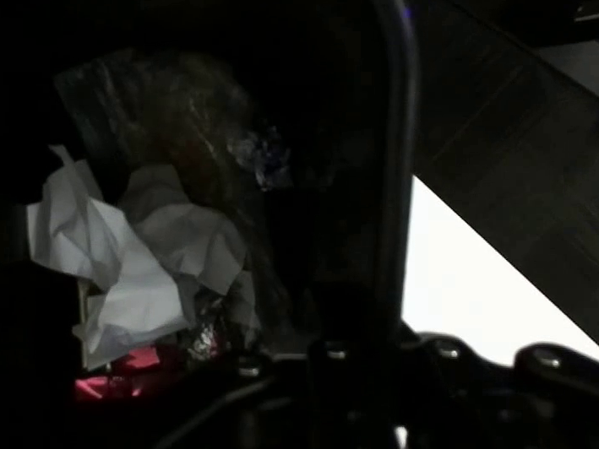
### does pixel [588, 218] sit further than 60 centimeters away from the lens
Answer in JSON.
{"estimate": true}

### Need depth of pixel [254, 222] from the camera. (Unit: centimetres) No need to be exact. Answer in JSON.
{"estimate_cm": 26}

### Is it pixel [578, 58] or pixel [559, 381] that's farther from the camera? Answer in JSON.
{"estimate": "pixel [578, 58]"}

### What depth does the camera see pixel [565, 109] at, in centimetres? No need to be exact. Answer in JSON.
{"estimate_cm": 115}

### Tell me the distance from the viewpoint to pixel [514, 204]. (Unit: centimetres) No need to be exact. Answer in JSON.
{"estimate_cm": 119}

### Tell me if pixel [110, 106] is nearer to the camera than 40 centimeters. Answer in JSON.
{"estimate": true}

